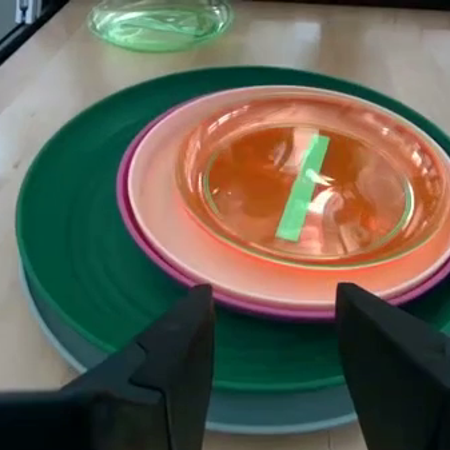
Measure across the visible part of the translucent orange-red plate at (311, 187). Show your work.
Real size ~ 14.7 cm
Edge pixels: (176, 179), (449, 179)
Size in the image = 449 - 176 = 273 px
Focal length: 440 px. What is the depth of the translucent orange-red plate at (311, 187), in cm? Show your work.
Distance from the camera = focal length * real size / size in the image = 440 * 14.7 / 273 = 23.7 cm
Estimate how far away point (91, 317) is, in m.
0.187
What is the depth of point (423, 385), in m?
0.066
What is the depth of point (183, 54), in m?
0.434
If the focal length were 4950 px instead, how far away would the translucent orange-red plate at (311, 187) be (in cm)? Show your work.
Distance from the camera = focal length * real size / size in the image = 4950 * 14.7 / 273 = 266.5 cm
